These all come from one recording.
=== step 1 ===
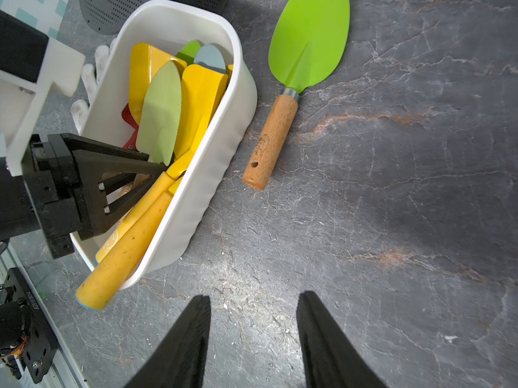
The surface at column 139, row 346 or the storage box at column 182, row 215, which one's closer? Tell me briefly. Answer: It's the storage box at column 182, row 215.
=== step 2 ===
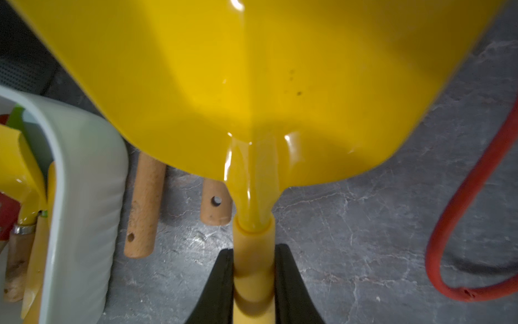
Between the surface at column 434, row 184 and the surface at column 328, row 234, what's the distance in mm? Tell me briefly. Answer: roughly 79 millimeters
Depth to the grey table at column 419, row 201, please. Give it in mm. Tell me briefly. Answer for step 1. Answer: About 163 millimeters from the camera.
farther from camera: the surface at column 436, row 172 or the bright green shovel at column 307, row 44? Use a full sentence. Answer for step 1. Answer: The bright green shovel at column 307, row 44 is further away.
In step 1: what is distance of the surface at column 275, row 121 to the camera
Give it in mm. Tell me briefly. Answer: Roughly 188 millimeters from the viewpoint.
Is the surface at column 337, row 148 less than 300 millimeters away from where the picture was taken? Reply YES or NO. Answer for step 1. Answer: YES
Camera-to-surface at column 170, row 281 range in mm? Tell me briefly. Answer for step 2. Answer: Estimated at 186 millimeters.
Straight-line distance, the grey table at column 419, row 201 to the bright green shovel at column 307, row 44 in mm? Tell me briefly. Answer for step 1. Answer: 158 millimeters
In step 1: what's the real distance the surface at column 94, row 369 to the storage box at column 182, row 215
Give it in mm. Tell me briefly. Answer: Around 271 millimeters, point to point.
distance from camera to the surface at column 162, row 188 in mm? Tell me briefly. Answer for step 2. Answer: About 162 millimeters from the camera.
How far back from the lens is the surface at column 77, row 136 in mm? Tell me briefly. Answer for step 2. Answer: It's roughly 126 millimeters from the lens.
